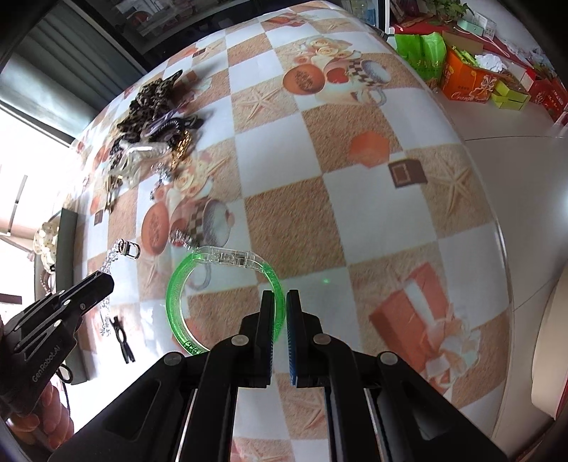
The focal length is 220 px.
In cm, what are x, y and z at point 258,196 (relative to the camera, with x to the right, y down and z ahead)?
(-1.5, -3.5, 16.3)

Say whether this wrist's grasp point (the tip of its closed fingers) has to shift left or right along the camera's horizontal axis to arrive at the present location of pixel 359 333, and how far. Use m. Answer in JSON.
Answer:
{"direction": "right", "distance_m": 0.051}

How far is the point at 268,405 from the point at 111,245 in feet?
0.782

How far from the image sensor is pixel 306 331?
80 millimetres

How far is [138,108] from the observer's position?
20.3 centimetres

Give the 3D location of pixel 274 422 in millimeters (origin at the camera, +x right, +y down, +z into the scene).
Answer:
(-3, 140, 127)

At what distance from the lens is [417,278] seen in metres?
0.117

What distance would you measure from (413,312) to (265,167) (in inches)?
5.88

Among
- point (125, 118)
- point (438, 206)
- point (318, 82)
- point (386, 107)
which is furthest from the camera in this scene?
point (125, 118)

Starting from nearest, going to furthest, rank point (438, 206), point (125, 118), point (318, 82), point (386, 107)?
1. point (438, 206)
2. point (386, 107)
3. point (318, 82)
4. point (125, 118)

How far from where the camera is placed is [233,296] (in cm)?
15.5

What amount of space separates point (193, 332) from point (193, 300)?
2.7 centimetres

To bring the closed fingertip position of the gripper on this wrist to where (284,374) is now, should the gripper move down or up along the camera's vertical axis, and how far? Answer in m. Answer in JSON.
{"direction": "down", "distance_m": 0.056}

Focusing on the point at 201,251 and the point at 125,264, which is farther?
the point at 125,264

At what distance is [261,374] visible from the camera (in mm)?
62

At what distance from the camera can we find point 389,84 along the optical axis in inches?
5.49

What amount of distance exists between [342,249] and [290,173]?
6.7cm

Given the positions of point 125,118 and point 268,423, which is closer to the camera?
point 268,423

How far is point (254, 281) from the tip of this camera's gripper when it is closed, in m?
0.030

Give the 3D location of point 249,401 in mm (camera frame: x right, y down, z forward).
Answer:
(-23, 123, 136)

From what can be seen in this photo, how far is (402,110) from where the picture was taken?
133 millimetres

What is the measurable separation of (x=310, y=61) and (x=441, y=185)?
180 millimetres

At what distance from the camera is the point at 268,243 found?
15.4cm

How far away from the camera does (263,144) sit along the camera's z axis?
0.170 meters

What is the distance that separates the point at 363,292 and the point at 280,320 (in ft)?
0.179

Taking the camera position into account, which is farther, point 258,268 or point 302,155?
point 302,155

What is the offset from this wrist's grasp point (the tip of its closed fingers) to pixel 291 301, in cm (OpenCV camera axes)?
(0.6, -0.8, -2.4)
